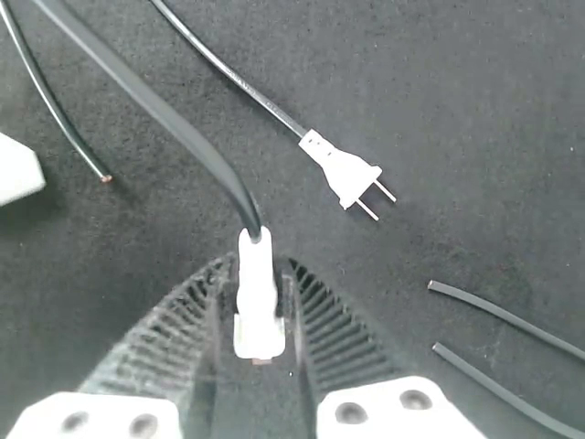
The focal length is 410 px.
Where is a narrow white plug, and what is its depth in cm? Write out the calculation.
Position in the image: (350, 176)
Edge pixels: (329, 185), (363, 161)
Apparent size = √((363 - 329)² + (185 - 161)²) = 42 px
Real size ≈ 2.0 cm
Depth = focal length × real size / apparent size = 410 × 2.0 / 42 = 19.5 cm
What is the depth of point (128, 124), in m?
0.205
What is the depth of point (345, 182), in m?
0.193
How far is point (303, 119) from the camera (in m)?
0.205
